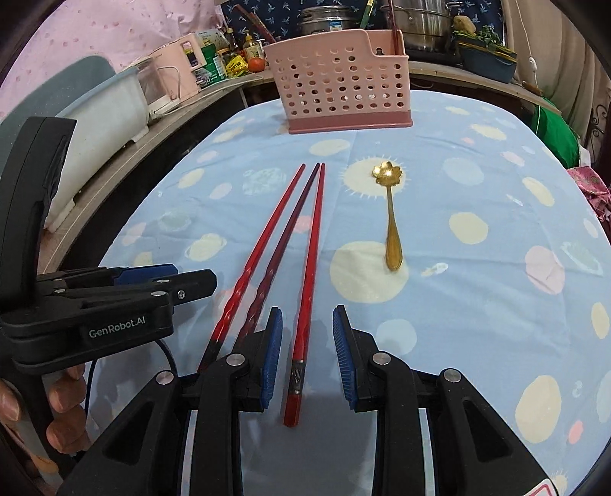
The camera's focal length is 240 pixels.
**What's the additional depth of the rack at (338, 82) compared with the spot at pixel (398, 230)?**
7.1 cm.

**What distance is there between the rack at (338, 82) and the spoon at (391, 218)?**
20.5 cm.

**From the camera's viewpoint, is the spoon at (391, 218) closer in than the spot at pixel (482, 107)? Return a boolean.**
True

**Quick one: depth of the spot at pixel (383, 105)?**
26.0 cm.

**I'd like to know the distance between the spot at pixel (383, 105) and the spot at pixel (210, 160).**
27.0 cm.

